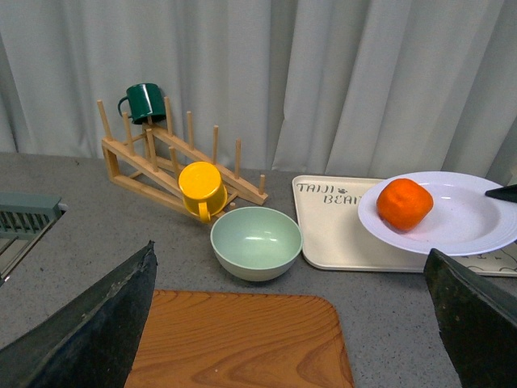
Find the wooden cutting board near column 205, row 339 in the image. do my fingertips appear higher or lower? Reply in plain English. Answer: In the image, the fingertips appear higher than the wooden cutting board near column 205, row 339.
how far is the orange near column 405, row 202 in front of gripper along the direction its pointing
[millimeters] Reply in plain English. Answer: The gripper's remaining advance to be level with the orange near column 405, row 202 is 342 mm.
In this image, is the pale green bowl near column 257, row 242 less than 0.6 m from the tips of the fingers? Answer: yes
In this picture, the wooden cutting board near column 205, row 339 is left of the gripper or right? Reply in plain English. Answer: The wooden cutting board near column 205, row 339 is positioned to the gripper's left.
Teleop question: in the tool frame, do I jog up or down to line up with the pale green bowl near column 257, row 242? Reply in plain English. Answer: For pointing at the pale green bowl near column 257, row 242, the required vertical shift in the gripper frame is down.
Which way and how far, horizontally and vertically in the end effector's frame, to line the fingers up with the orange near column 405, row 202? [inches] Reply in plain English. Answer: The in-plane displacement from the gripper axis to the orange near column 405, row 202 amounts to 8 in right and 7 in down.
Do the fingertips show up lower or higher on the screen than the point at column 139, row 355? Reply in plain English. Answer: In the camera image, the fingertips appear higher than the point at column 139, row 355.
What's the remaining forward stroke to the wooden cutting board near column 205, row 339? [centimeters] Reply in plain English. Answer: Along the tool axis, the wooden cutting board near column 205, row 339 sits beyond the tool tip by 17 cm.
